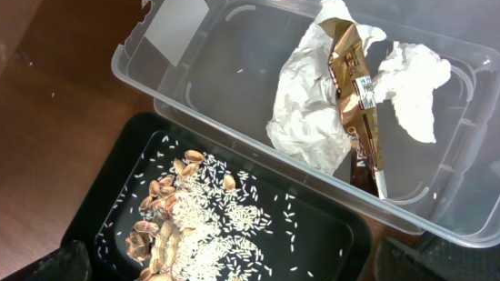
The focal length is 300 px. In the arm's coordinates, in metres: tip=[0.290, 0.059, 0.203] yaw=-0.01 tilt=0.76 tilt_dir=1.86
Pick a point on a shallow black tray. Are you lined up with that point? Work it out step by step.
Shallow black tray: at (334, 240)
Where the gripper would land if lowered straight down: (290, 238)
Gap right in the picture: about 0.041 m
Gap up in the picture: about -0.002 m
Picture right, in the arm's axes = (cos(yaw), sin(yaw)) = (cos(-0.01), sin(-0.01)) = (1.000, -0.010)
Picture up, in the arm's axes = (-sin(yaw), cos(yaw)) = (0.010, 1.000)
Move = gap right * picture right + gap up * picture up = 0.041 * (1.000, -0.010) + (-0.002) * (0.010, 1.000) = (0.041, -0.002) m
New position = tip + move = (0.290, 0.059) + (0.041, -0.002) = (0.331, 0.057) m
Distance to move = sqrt(0.041^2 + (-0.002)^2) = 0.041 m
Lined up (within 0.02 m)? 0.041 >= 0.02, so no
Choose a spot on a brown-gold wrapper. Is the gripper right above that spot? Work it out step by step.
Brown-gold wrapper: at (347, 66)
Where the gripper would land if lowered straight down: (290, 238)
Gap right in the picture: about 0.062 m
Gap up in the picture: about 0.154 m
Picture right, in the arm's axes = (cos(yaw), sin(yaw)) = (cos(-0.01), sin(-0.01)) = (1.000, -0.010)
Picture up, in the arm's axes = (-sin(yaw), cos(yaw)) = (0.010, 1.000)
Move = gap right * picture right + gap up * picture up = 0.062 * (1.000, -0.010) + 0.154 * (0.010, 1.000) = (0.064, 0.153) m
New position = tip + move = (0.290, 0.059) + (0.064, 0.153) = (0.354, 0.212) m
Distance to move = sqrt(0.064^2 + 0.153^2) = 0.166 m
Lined up (within 0.02 m)? 0.166 >= 0.02, so no
